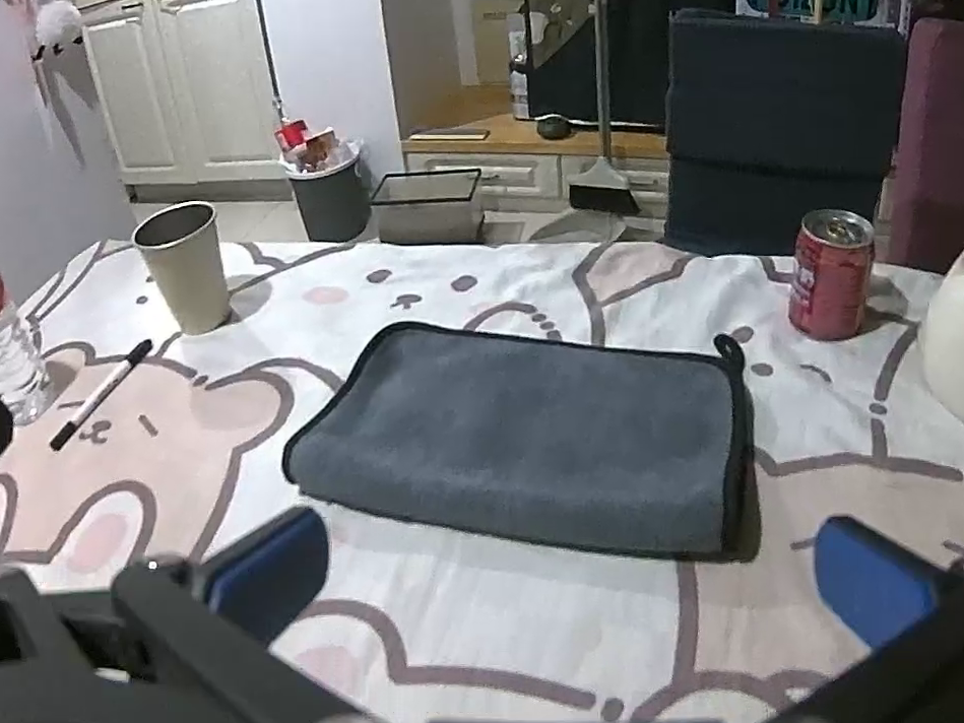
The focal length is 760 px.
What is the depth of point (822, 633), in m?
0.386
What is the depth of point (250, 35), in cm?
214.6
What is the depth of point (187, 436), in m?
0.532
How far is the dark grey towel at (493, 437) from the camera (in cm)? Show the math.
Actual span ≈ 30.2 cm
Edge pixels: (302, 429), (750, 448)
Span in the image = √((750 − 302)² + (448 − 429)²) = 448 px
Distance = focal length × actual span / span in the image = 760 × 30.2 / 448 = 51.2 cm
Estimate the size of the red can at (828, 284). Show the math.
Actual span ≈ 10.6 cm
Edge pixels: (820, 340), (841, 210)
Span in the image = √((841 − 820)² + (340 − 210)²) = 132 px
